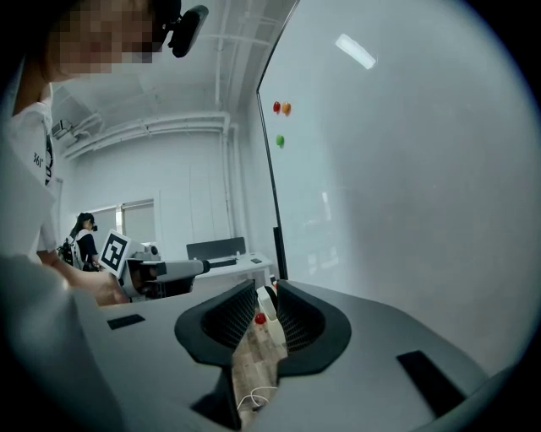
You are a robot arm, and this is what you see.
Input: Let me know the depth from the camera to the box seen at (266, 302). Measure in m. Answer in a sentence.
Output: Along the camera's viewing axis, the box seen at (266, 302) is 0.25 m out.
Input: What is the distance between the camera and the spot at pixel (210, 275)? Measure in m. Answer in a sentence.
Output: The estimated depth of the spot at pixel (210, 275) from the camera is 1.15 m.
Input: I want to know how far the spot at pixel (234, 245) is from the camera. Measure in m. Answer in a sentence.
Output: In this image, the depth of the spot at pixel (234, 245) is roughly 1.79 m.
